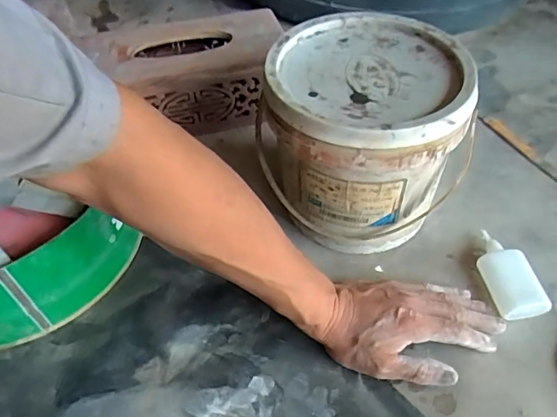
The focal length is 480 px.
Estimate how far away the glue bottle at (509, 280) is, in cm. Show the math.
Edges: (482, 229), (531, 318)
Physical size ≈ 10.3 cm
Size in the image = √((531 − 482)² + (318 − 229)²) = 102 px
Depth = focal length × physical size / size in the image = 480 × 10.3 / 102 = 48.5 cm
